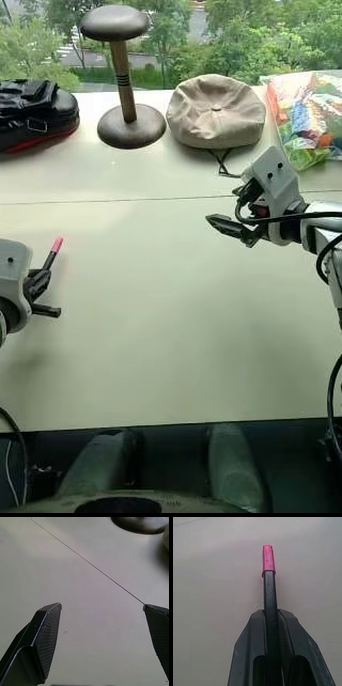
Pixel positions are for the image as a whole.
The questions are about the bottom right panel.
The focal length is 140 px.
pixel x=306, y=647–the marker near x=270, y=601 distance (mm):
41
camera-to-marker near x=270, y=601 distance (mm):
94
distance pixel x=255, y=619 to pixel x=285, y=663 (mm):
27
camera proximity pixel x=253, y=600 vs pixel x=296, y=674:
pixel x=296, y=674
